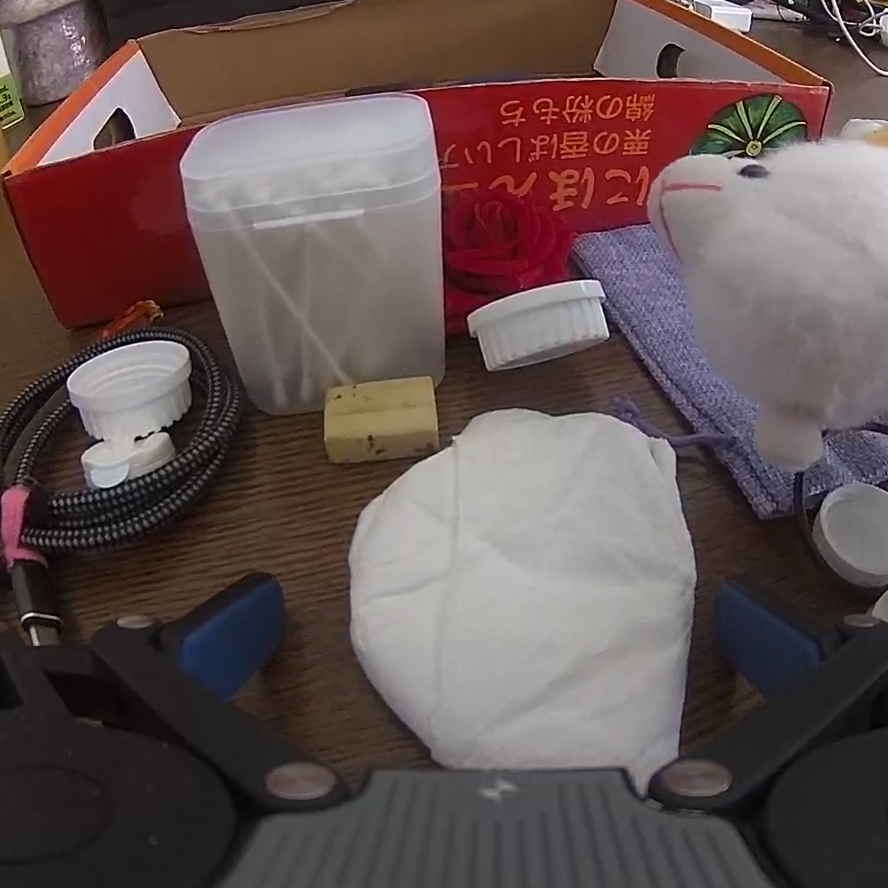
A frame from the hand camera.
> In pixel coordinates, is x of the crumpled white tissue minus x of the yellow block at (x=381, y=417) positive or negative?
Positive
> Packing a shelf left to right in the order shown in the photo, does the yellow block at (x=381, y=417) go in before or after the crumpled white tissue?
Before
> Drag the open red cardboard box at (x=115, y=228) horizontally toward the nearest side edge of the frame. Which of its sides is at the back, left or right?
Right
